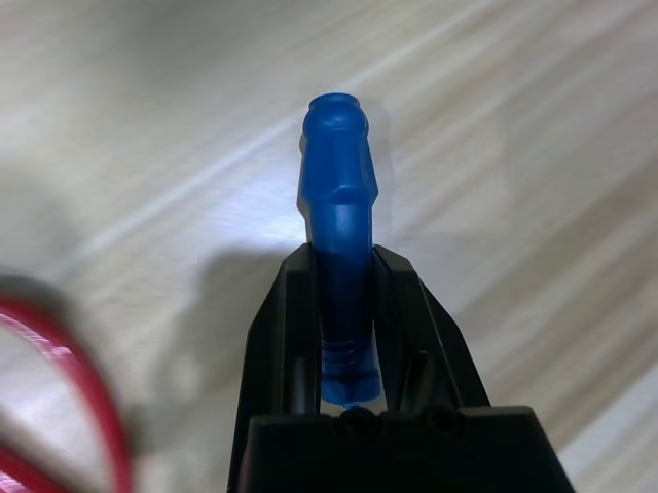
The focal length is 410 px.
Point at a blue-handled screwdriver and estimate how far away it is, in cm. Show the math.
Pixel: (339, 204)
Edges: (336, 93), (339, 404)
Apparent size = √((339 − 336)² + (404 − 93)²) = 311 px
True size ≈ 9.6 cm
Depth = focal length × true size ÷ apparent size = 410 × 9.6 ÷ 311 = 12.7 cm
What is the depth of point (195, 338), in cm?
13.8
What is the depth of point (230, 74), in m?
0.14
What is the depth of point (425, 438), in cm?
6.1
